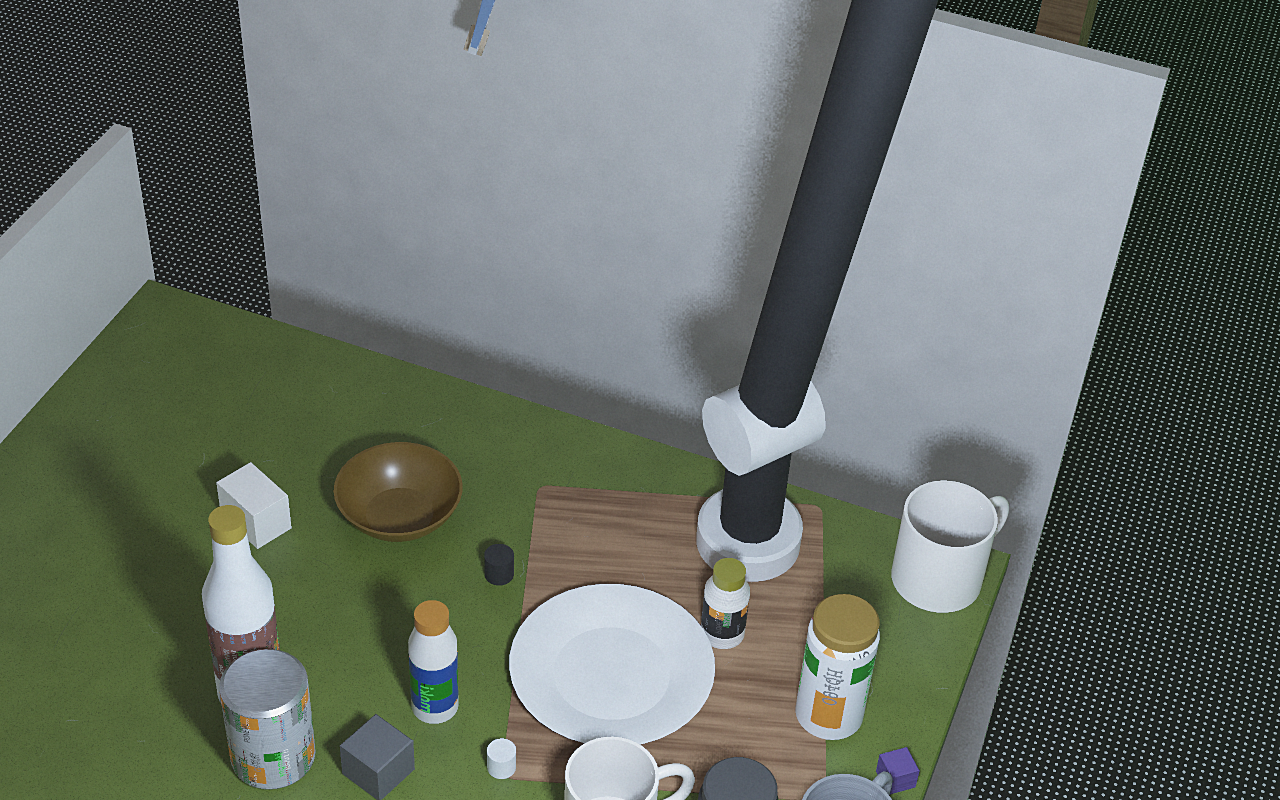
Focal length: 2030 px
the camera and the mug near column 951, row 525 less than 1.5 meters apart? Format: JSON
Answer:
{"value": false}
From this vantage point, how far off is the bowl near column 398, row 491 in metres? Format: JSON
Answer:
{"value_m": 2.02}
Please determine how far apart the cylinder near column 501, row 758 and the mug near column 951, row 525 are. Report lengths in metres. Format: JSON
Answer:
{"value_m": 0.51}
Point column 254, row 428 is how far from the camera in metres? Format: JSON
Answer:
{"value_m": 2.08}
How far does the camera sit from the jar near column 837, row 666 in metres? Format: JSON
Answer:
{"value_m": 1.75}
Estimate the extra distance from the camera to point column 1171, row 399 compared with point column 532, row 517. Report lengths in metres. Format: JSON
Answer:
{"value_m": 1.38}
